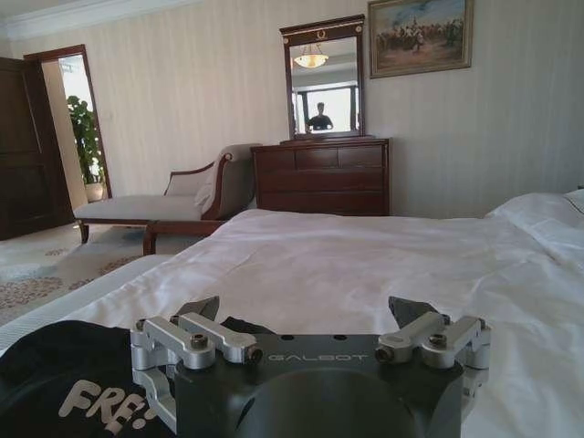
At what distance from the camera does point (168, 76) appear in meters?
approximately 3.71 metres
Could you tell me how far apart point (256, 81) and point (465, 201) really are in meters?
approximately 2.21 metres
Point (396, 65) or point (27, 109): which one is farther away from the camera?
point (27, 109)
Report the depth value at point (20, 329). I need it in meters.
approximately 1.06 metres
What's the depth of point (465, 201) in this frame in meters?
approximately 3.11 metres
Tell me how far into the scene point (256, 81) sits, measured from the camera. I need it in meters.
approximately 3.43 metres
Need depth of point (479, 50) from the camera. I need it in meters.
approximately 2.80 metres
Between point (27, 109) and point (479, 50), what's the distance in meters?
approximately 4.77 metres
